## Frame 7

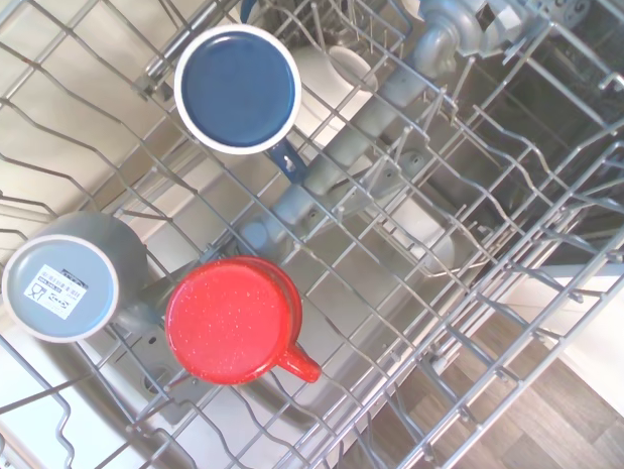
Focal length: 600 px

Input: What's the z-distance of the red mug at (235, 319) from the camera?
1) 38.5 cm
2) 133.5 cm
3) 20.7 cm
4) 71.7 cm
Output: 1)
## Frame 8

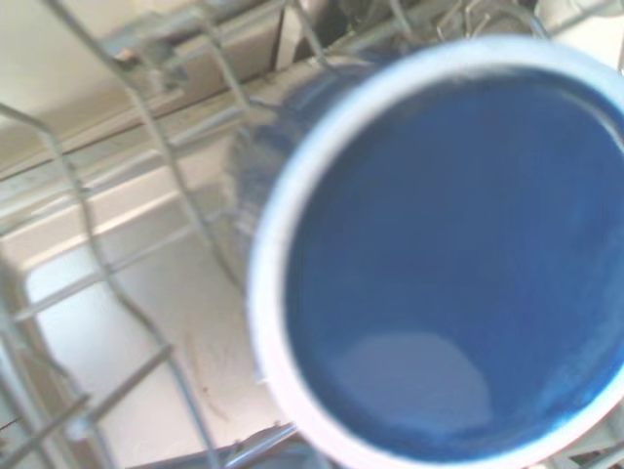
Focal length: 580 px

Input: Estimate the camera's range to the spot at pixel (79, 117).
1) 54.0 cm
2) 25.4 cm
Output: 1)
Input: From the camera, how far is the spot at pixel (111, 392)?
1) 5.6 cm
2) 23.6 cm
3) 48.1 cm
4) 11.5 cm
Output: 3)
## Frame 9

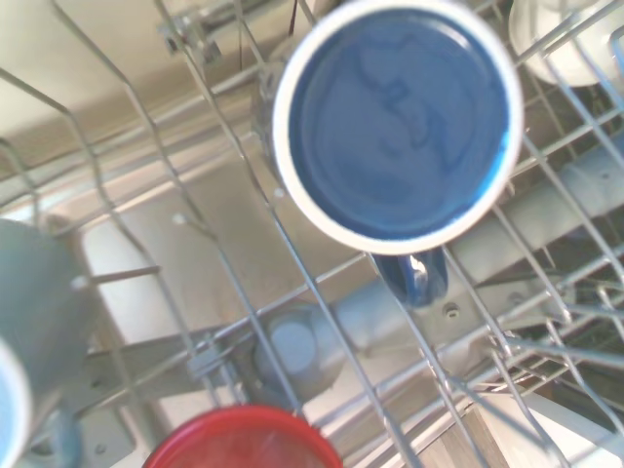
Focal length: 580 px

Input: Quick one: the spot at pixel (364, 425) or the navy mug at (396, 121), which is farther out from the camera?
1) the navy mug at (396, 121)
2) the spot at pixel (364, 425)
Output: 2)
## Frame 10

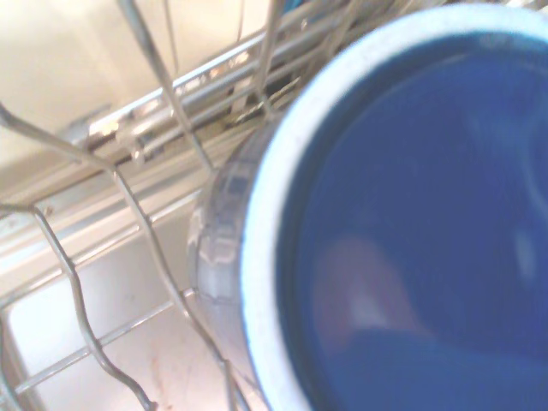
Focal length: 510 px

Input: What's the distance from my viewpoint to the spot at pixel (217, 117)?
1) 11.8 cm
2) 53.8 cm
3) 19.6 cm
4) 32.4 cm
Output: 2)
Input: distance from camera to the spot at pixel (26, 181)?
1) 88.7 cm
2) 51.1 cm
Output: 2)
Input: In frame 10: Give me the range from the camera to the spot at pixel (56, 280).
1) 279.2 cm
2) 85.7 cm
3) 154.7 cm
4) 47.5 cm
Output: 4)
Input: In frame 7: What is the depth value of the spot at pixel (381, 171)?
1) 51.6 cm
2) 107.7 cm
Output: 1)
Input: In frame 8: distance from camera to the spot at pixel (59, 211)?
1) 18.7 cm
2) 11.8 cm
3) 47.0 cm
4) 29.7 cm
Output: 3)
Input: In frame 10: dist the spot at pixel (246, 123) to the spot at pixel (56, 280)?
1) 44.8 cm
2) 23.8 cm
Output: 2)
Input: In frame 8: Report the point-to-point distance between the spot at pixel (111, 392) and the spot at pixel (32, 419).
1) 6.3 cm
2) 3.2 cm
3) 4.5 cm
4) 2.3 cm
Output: 1)
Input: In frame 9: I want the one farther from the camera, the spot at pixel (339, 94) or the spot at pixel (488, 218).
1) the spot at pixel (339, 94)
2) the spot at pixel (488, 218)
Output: 2)
